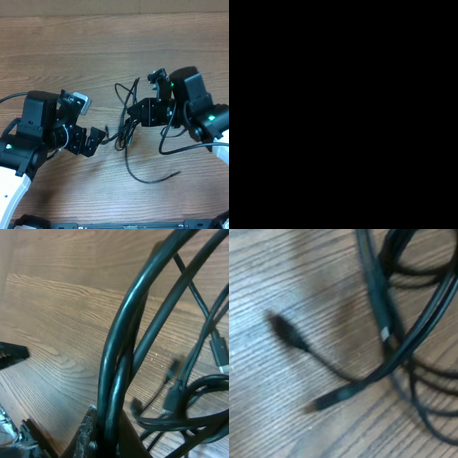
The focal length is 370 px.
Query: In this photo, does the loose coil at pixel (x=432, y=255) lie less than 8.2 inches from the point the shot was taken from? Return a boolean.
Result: False
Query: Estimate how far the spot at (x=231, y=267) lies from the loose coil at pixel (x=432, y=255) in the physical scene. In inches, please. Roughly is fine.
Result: 7 inches
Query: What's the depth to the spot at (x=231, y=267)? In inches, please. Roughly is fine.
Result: 11 inches
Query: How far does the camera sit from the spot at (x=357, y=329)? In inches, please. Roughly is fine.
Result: 12 inches
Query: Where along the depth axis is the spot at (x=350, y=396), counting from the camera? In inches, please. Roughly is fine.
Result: 12 inches
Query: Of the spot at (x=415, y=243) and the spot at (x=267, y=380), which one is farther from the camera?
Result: The spot at (x=415, y=243)
